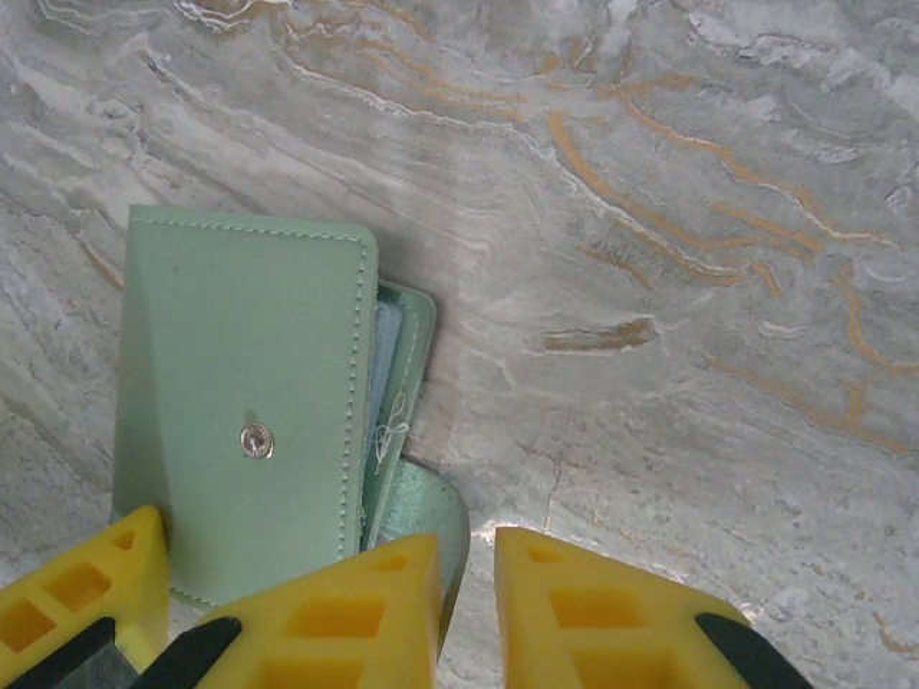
### Looking across the image horizontally, which side of the card holder seen at (244, 416) are the gripper fingers on?
right

### Is the small metal stud seen at (257, 441) to be moved right or left in the image to line up with the gripper, which stays still?
right

### Is 20 mm of forward travel enough to carry the fingertips beyond the point where they line up with the small metal stud seen at (257, 441)?
no

